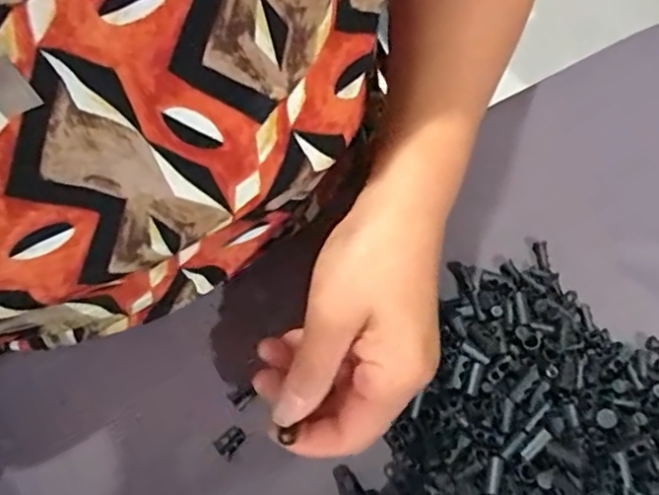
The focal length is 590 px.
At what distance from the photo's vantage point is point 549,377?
1.041 feet

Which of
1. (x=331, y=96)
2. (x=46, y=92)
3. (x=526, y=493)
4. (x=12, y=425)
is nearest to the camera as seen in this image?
(x=46, y=92)

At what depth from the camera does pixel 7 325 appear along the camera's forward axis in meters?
0.290

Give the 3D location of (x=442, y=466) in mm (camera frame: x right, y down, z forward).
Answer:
(59, 115, 311)

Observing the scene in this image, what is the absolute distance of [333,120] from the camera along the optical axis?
25.9cm

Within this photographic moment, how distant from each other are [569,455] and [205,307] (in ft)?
0.699

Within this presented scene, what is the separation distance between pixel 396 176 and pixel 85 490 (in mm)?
242

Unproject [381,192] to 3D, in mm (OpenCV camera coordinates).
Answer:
(24, -25, 276)

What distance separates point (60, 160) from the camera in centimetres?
23.9

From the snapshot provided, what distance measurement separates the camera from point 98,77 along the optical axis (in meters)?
0.226

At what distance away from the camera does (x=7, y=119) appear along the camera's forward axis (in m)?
0.228

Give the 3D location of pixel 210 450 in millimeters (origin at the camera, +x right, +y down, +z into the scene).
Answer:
(-67, 113, 332)

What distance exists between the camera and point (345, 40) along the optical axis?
0.841 feet

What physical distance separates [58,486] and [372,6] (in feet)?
0.984

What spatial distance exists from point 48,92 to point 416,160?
160mm

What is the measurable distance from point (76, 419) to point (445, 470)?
20.9 centimetres

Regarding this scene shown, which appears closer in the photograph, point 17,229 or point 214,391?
point 17,229

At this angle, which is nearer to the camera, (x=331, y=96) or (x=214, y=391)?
(x=331, y=96)

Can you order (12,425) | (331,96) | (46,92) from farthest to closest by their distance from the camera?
(12,425) → (331,96) → (46,92)

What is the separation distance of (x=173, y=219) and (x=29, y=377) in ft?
0.517

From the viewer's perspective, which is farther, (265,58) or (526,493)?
(526,493)

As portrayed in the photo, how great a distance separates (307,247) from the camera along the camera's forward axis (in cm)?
38.2

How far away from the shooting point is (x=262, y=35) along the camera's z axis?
224 millimetres
